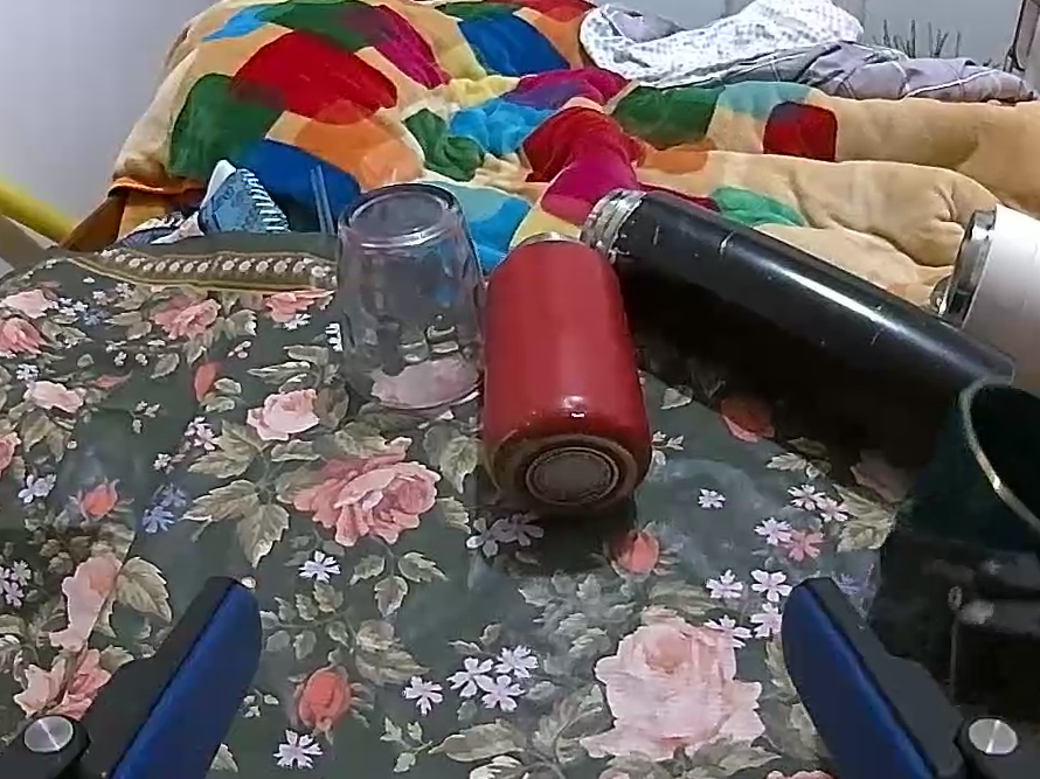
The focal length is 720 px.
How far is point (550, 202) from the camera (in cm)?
59.7
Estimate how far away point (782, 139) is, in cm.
73.8
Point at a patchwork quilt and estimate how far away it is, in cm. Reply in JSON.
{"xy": [521, 84], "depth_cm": 87.3}
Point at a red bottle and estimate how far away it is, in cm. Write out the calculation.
Location: (562, 388)
Edge pixels: (483, 393), (636, 363)
Size in pixels = √((636 - 483)² + (393 - 363)²) = 156 px
Actual size ≈ 5.9 cm
Distance = focal length × actual size / size in pixels = 720 × 5.9 / 156 = 27.2 cm
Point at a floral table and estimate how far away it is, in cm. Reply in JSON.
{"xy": [404, 691], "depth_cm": 23.0}
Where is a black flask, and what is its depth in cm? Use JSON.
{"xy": [790, 312], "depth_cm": 28.8}
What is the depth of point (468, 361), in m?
0.33
